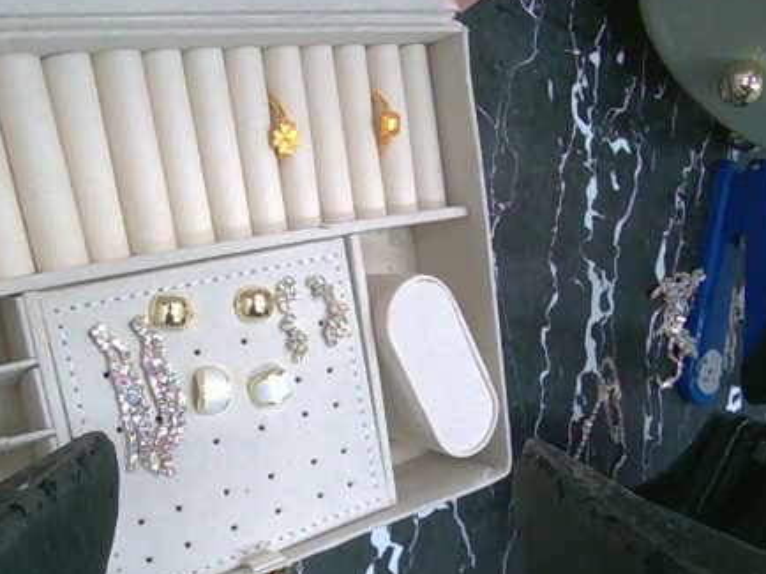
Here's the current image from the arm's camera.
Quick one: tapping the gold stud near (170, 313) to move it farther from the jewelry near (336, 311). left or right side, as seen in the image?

Right.

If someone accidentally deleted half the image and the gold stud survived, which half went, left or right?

Right.

